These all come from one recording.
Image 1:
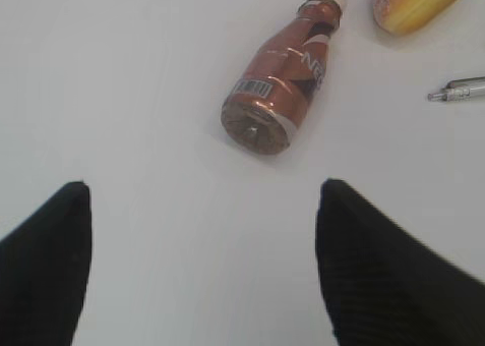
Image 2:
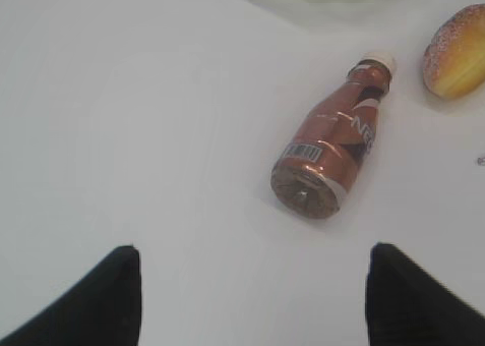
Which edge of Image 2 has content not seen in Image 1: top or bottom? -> top
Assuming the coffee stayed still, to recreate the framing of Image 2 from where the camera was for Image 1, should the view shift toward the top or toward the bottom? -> toward the top
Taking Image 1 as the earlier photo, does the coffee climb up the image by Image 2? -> no
